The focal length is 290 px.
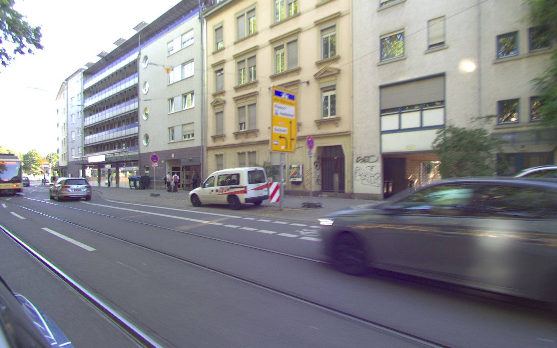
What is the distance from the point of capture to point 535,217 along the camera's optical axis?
300 cm

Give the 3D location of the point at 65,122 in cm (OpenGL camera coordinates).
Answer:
(-3674, 857, -4987)

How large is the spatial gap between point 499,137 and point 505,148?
3.45 feet

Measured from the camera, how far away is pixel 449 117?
1298 centimetres

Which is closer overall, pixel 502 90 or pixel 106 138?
pixel 502 90

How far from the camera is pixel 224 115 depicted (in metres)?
23.0

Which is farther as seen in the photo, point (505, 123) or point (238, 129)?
point (238, 129)

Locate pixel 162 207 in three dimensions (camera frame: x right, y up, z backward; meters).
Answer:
(-5.49, -1.53, -13.70)

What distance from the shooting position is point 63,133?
2130 inches

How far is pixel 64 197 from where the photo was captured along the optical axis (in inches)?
678

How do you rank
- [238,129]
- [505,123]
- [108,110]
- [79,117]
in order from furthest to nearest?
1. [79,117]
2. [108,110]
3. [238,129]
4. [505,123]

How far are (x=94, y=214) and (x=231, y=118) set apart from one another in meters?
13.2

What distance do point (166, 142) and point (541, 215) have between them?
29.1 metres

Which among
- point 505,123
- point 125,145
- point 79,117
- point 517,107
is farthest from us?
point 79,117

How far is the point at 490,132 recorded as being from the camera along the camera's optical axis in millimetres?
10321

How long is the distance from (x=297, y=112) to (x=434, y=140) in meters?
5.96

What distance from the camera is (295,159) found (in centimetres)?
1843

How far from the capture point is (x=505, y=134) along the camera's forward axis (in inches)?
458

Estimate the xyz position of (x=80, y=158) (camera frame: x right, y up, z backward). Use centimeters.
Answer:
(-2887, 217, -4213)

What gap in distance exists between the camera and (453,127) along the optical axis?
37.1 ft

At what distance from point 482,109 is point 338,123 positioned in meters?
6.64

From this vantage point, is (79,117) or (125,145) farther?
(79,117)

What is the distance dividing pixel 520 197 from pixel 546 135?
9.03 m
